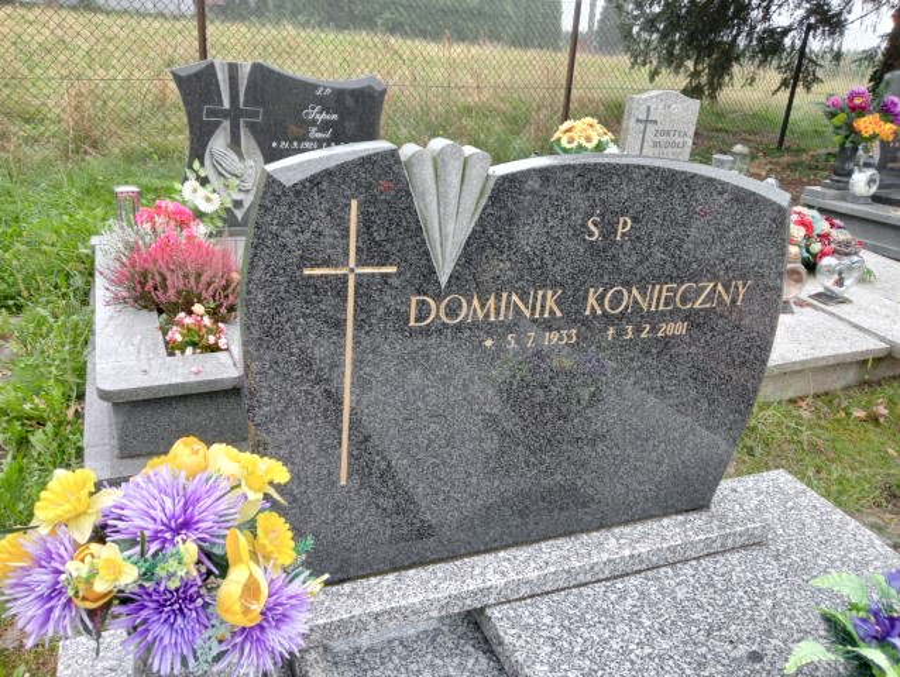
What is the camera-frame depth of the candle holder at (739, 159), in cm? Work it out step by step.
Opposite edges: (740, 143), (740, 174)
Real size across the view ≈ 17.6 cm
Size in pixels = 174 - 143 = 31 px
Focal length ≈ 730 px
Depth = focal length · real size / size in pixels = 730 · 17.6 / 31 = 414.5 cm
